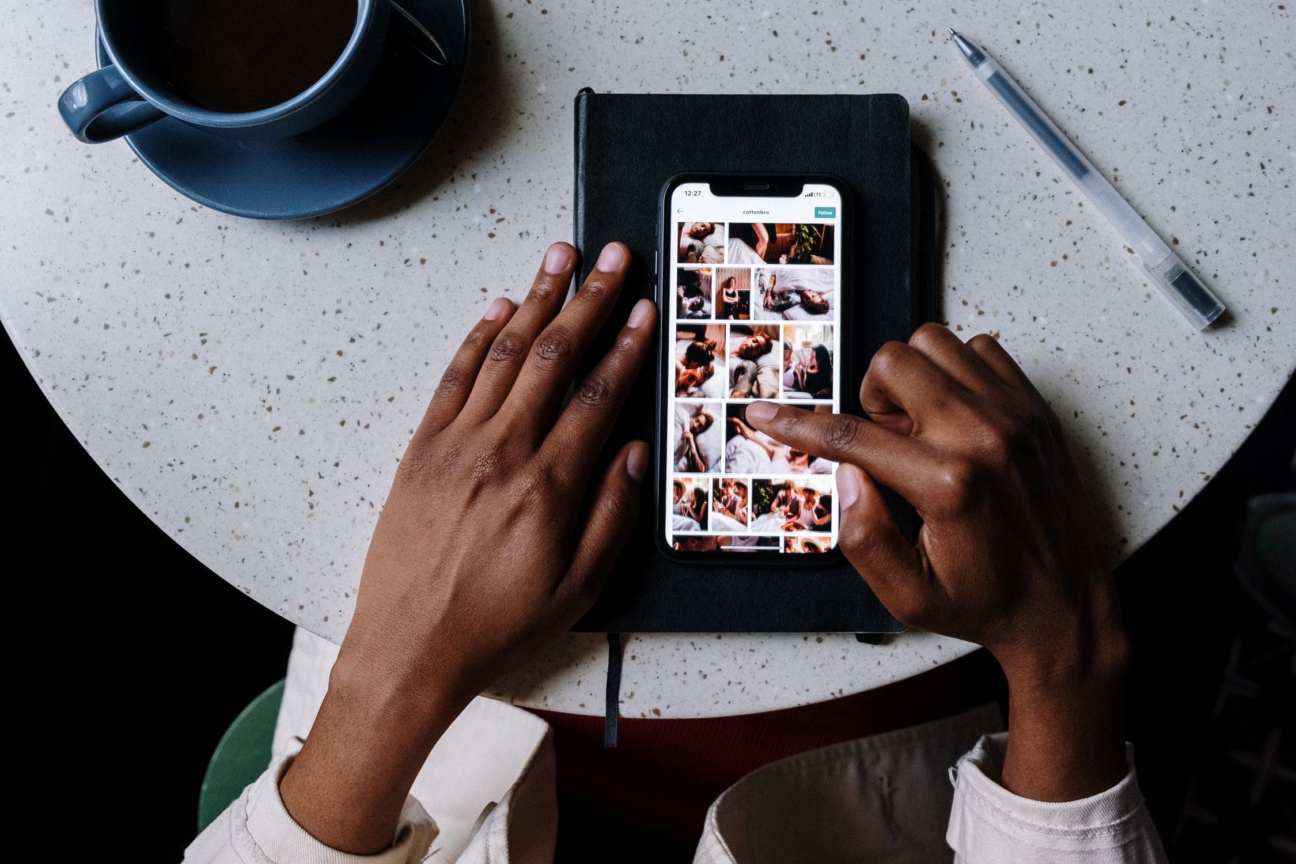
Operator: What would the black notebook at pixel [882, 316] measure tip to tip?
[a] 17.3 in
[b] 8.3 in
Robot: b
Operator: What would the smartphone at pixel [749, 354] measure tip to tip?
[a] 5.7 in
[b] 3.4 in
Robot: a
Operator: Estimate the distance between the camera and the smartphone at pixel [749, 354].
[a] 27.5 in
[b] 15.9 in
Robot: b
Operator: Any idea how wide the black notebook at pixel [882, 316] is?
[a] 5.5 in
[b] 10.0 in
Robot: a
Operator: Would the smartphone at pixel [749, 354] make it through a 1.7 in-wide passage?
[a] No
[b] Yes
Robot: a
